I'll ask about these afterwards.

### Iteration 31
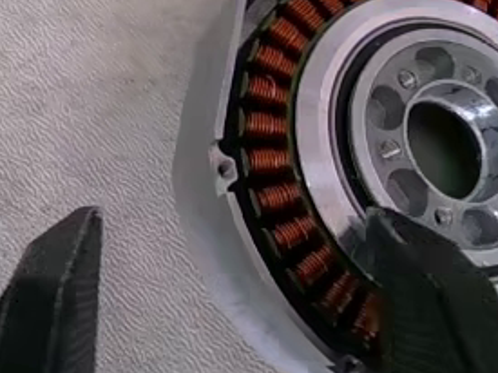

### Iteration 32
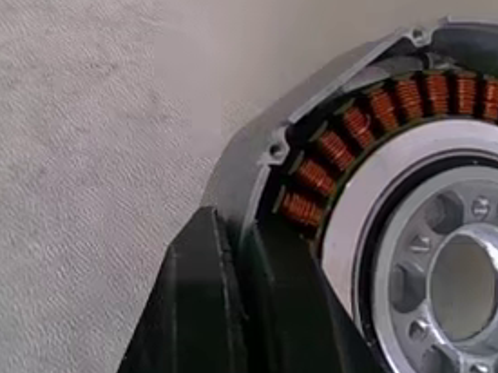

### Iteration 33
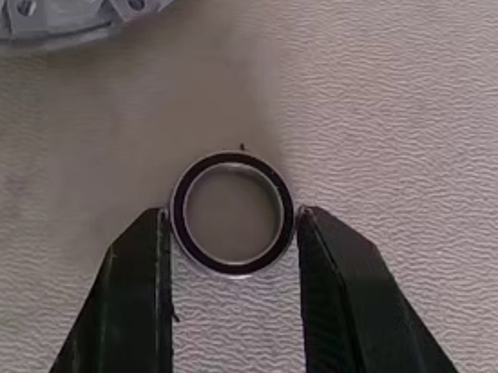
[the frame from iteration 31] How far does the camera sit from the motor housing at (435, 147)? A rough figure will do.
The motor housing at (435, 147) sits about 0.12 metres away.
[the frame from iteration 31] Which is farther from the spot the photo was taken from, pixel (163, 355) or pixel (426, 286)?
The farther one is pixel (163, 355).
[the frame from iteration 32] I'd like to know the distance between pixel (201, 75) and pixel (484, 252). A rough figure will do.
Roughly 0.07 metres.
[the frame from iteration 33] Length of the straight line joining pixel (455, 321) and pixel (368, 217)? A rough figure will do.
Approximately 0.02 metres.
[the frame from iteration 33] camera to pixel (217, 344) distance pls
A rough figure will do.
Approximately 0.11 metres.
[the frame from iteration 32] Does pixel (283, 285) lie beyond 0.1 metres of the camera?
no
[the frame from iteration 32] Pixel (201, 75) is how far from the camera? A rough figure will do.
About 0.16 metres from the camera.
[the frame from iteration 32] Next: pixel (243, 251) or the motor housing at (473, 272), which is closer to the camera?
Pixel (243, 251) is closest.
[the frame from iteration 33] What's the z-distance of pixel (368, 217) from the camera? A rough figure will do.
Roughly 0.12 metres from the viewpoint.
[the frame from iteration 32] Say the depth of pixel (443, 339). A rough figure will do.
Somewhere near 0.11 metres.
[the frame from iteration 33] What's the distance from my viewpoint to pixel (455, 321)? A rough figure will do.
Close to 0.12 metres.
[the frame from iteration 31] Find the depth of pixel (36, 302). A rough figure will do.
0.07 metres or so.
